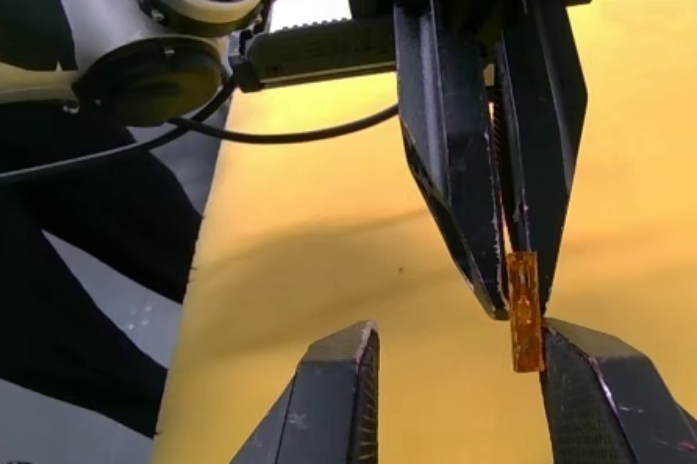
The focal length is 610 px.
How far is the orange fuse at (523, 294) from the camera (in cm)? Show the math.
True size: about 2.0 cm
Endpoints: (521, 251), (529, 370)
Size in the image = sqrt((529 - 521)^2 + (370 - 251)^2) = 119 px
Distance = focal length * true size / size in the image = 610 * 2.0 / 119 = 10.3 cm
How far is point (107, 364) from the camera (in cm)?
83.1
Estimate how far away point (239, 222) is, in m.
0.390
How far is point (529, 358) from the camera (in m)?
0.101
